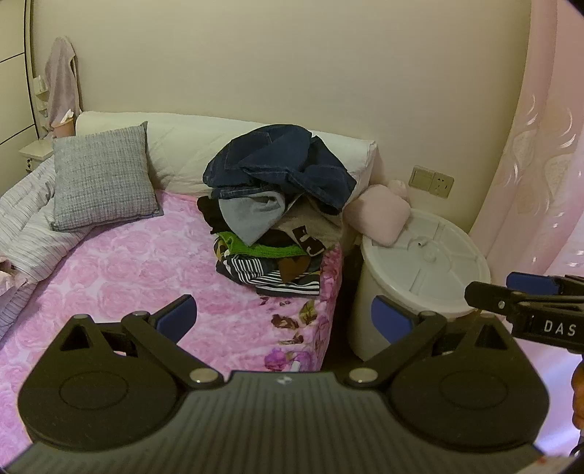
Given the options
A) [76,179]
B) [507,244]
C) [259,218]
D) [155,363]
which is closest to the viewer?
[155,363]

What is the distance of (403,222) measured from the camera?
820mm

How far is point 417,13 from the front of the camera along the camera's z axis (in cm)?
56.0

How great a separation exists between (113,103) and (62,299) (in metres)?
1.083

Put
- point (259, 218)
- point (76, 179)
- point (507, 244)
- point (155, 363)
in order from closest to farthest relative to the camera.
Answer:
point (155, 363), point (259, 218), point (507, 244), point (76, 179)

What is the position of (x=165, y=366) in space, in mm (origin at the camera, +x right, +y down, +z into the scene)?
(-33, 37, 62)

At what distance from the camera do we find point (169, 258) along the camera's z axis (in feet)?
2.519

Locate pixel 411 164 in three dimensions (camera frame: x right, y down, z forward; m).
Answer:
(0.443, -0.233, 0.865)

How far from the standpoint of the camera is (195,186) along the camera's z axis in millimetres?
976

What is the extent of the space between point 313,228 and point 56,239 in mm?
837

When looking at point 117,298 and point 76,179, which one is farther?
point 76,179

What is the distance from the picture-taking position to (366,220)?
0.784 meters

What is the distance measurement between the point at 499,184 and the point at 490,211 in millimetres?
103

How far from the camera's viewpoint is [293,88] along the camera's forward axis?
843 millimetres

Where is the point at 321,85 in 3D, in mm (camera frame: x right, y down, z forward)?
(120, -480, 810)

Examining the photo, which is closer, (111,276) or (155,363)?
(155,363)

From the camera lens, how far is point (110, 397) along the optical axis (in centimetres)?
4.4

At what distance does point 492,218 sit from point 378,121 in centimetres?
52.0

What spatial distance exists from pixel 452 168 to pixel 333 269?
1.880ft

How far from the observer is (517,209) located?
24.11 inches

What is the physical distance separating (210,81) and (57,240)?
0.809 meters

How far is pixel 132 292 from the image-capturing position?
25.87 inches
